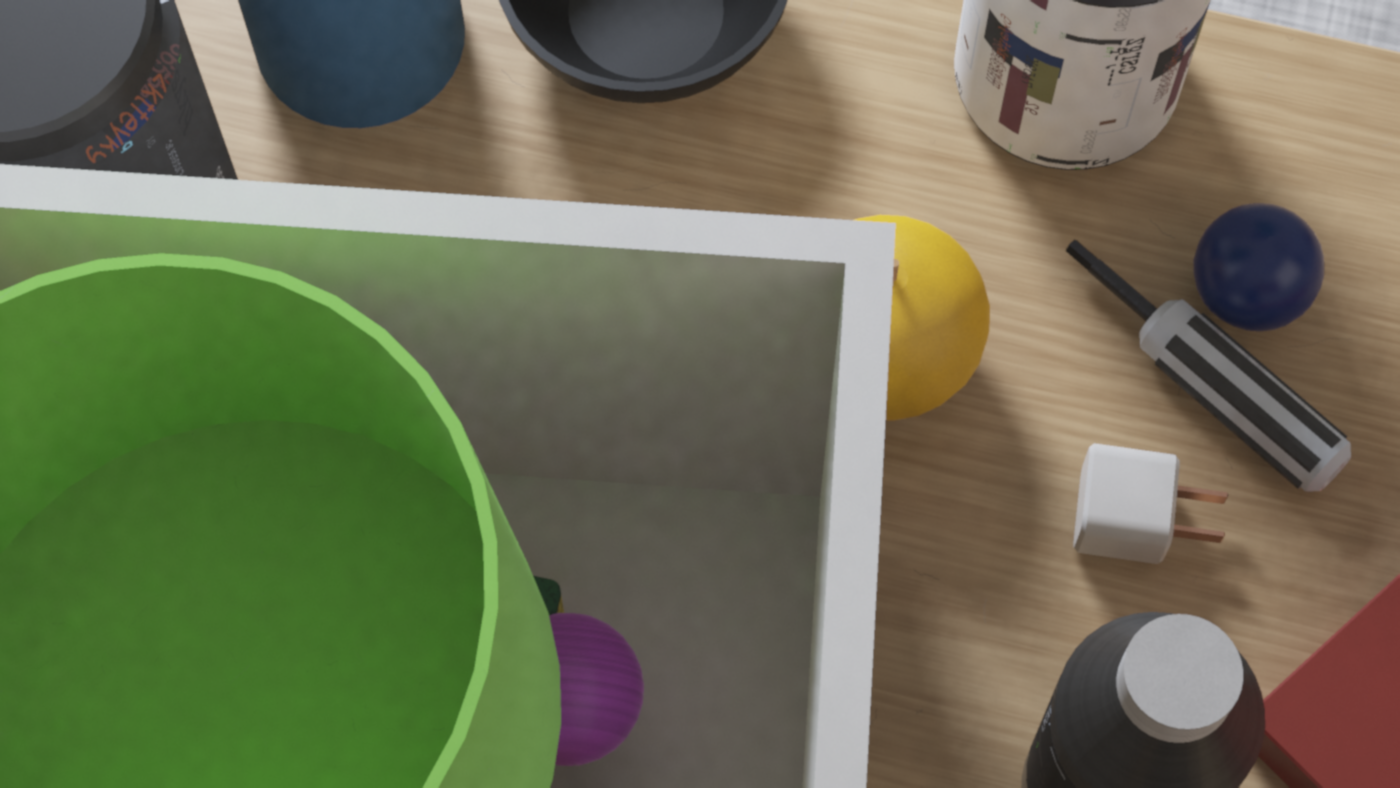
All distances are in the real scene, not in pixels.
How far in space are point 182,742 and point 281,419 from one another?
0.088 m

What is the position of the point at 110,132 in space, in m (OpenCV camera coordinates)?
(-0.160, -0.071, 0.731)

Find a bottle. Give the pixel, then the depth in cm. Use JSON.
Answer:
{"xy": [1150, 710], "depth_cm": 67.4}

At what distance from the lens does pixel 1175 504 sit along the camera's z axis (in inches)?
31.53

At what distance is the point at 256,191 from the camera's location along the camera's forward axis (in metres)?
0.678

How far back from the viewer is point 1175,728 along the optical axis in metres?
0.673

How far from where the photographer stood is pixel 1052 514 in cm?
82.4

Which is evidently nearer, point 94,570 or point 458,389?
point 94,570

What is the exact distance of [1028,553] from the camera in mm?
820

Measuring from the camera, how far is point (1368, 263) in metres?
0.857

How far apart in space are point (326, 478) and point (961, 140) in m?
0.275

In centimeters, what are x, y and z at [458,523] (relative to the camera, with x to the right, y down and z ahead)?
(-6.1, 3.3, 68.5)

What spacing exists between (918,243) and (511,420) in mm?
131

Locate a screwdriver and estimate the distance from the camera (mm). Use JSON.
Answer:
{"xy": [1232, 384], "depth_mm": 819}

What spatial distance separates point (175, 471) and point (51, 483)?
0.104 ft

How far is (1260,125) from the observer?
2.873 feet

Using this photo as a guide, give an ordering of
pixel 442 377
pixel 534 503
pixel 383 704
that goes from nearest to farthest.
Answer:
pixel 383 704
pixel 442 377
pixel 534 503

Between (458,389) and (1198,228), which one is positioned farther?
(1198,228)

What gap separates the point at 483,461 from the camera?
0.817 metres
